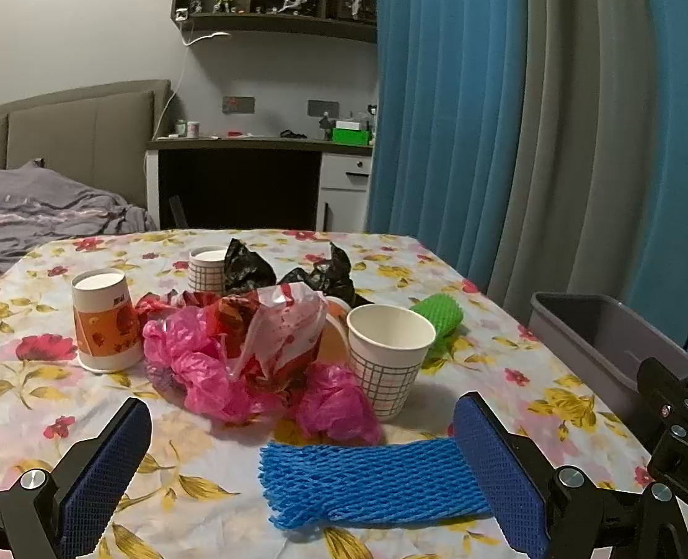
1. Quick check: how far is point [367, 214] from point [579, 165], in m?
My estimate is 1.053 metres.
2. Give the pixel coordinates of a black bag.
[251, 268]
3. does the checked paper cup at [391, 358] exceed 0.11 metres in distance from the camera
yes
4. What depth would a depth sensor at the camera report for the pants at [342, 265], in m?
I can't see the pants here.
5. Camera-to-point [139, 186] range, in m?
The depth is 1.488 metres.
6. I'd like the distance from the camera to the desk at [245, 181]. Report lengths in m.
Roughly 1.618 metres from the viewpoint.
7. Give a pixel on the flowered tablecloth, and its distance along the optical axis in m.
[196, 547], 0.161 metres
